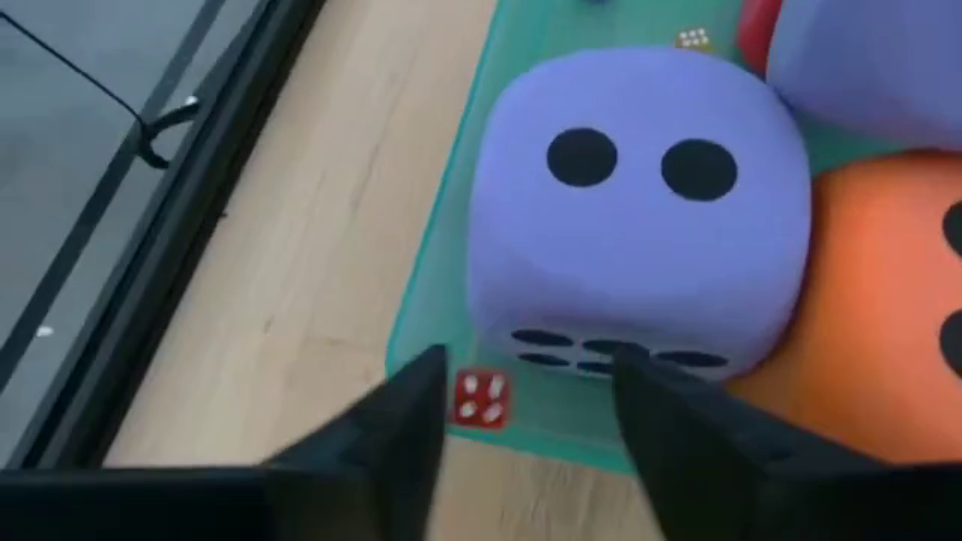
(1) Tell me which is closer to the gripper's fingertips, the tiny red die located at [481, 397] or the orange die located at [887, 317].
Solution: The tiny red die
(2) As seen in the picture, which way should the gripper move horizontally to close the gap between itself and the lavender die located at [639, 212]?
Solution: Right
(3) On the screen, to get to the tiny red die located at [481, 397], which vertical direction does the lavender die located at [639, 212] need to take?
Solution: Down
